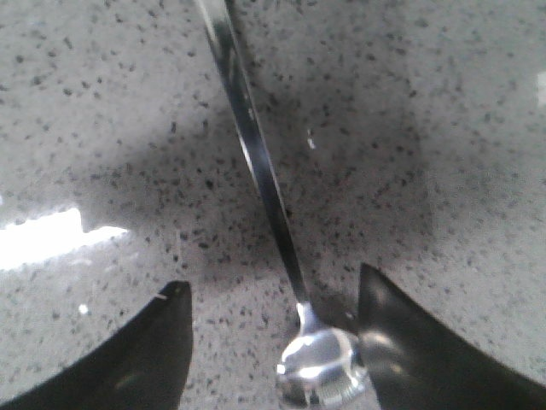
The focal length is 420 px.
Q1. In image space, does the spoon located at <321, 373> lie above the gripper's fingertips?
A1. No.

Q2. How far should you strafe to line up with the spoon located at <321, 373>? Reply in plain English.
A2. That's 1.6 cm right.

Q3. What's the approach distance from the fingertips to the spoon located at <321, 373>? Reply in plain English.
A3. Roughly 2.8 cm ahead of the tips.

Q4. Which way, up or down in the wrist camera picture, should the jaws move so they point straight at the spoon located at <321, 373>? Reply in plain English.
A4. Needs to go down.

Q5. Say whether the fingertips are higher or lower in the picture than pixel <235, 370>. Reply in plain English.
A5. The fingertips are higher in the picture.

